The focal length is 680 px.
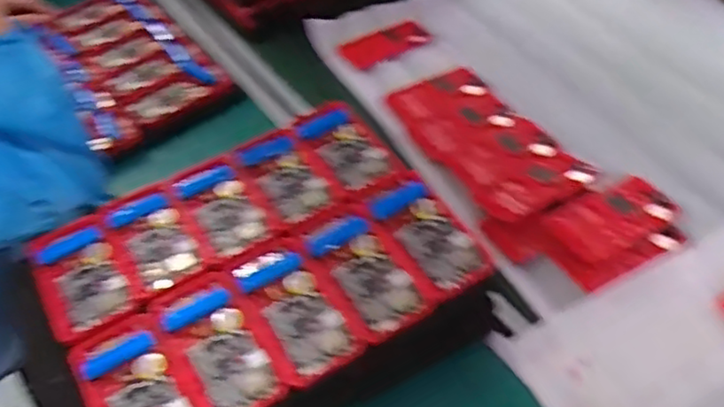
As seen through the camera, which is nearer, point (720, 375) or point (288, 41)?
point (720, 375)

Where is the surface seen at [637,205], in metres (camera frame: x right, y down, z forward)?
(0.254, 0.002, 0.629)

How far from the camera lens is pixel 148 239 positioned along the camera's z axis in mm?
575

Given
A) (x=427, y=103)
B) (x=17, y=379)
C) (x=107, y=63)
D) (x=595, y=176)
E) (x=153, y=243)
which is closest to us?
(x=153, y=243)

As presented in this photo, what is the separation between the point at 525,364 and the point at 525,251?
0.12 metres

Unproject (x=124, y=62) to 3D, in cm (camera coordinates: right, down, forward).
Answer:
(-29.9, -17.8, 84.7)

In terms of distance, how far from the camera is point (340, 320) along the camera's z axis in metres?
0.52

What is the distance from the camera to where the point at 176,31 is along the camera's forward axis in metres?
0.90

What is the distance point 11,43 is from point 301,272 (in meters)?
0.31

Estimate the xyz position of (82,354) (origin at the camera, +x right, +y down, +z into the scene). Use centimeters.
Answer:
(-21.0, 11.4, 50.7)

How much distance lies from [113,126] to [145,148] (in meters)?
0.04

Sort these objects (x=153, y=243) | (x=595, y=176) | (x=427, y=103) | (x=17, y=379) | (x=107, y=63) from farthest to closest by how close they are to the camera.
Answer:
1. (x=17, y=379)
2. (x=107, y=63)
3. (x=427, y=103)
4. (x=595, y=176)
5. (x=153, y=243)

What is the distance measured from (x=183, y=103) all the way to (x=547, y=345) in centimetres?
49.3

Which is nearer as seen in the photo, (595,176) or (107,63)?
(595,176)

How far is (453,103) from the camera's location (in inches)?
30.14

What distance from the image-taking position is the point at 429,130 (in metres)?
0.73

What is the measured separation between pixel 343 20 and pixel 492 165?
30.3 centimetres

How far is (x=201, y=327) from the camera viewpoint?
1.698 ft

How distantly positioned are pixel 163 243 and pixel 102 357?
0.359 ft

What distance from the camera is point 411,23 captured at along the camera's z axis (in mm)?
881

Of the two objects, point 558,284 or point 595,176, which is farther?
point 595,176

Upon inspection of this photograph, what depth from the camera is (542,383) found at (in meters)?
0.52

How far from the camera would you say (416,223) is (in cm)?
56.8
